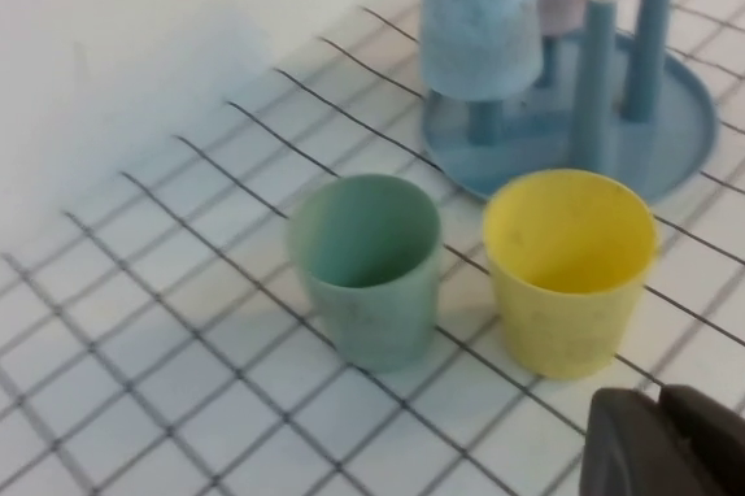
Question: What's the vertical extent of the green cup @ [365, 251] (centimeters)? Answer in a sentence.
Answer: It stands 10 centimetres high.

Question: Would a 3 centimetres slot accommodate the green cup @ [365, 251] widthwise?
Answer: no

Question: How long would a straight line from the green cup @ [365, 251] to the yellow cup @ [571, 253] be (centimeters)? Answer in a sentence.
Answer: It's about 11 centimetres.

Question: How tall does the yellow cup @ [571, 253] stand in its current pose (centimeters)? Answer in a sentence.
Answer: Its top is 10 centimetres up.

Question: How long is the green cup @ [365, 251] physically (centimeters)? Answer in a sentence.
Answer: My estimate is 11 centimetres.

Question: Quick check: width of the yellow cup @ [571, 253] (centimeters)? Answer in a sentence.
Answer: It's about 7 centimetres across.

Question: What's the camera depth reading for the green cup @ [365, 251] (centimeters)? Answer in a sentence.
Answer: The green cup @ [365, 251] sits about 43 centimetres away.

